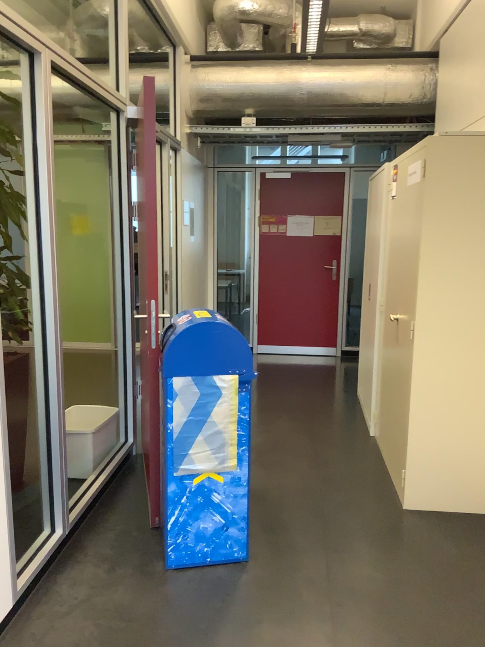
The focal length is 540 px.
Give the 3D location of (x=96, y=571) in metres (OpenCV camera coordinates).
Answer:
(-0.61, 1.07, 2.26)

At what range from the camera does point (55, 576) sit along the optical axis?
2.23m

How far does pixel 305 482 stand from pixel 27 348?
66.6 inches

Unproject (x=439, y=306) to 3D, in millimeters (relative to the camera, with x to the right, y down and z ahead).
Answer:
(969, -52, 2631)

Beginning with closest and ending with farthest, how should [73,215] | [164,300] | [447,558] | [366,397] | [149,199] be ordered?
[447,558] → [73,215] → [149,199] → [366,397] → [164,300]

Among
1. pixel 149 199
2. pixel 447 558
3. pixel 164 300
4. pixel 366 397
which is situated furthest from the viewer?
pixel 164 300

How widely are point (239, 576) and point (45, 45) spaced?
228cm

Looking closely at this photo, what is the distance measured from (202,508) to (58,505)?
2.17 ft

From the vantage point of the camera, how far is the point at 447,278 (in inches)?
102

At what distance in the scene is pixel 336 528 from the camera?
2.62 m

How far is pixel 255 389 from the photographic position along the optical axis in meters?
4.84

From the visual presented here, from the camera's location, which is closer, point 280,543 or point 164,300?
point 280,543

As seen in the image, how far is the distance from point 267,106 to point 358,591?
391 centimetres

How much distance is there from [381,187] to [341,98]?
5.63 ft

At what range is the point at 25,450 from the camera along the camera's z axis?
246 cm

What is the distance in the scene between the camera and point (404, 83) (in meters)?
4.54

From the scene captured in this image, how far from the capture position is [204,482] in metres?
2.28

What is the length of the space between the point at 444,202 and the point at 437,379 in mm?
871

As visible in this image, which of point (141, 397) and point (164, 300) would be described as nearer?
point (141, 397)

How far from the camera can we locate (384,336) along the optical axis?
334cm

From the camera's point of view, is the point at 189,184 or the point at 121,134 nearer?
the point at 121,134

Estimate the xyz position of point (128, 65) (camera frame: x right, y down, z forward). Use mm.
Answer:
(-749, -1665, 3574)

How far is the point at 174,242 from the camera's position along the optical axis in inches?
185
